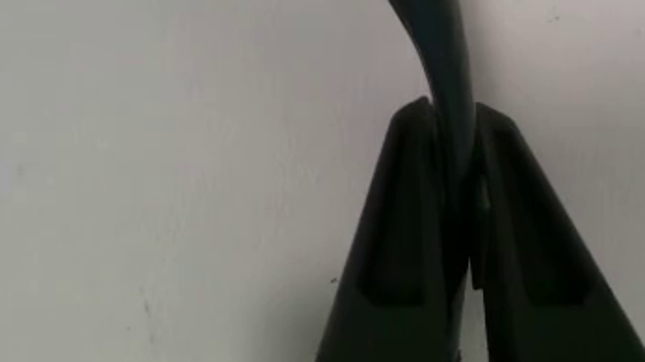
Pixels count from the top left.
Input: Can you tell how far point (235, 136) is from the camera? A rough figure will do.
Output: 0.12 m
Input: how far is it point (171, 216) to point (287, 19)
A rough figure will do.
Output: 0.05 m
Input: 0.075 m — is point (257, 88) closer than that to the camera? Reply YES or NO.
Output: NO
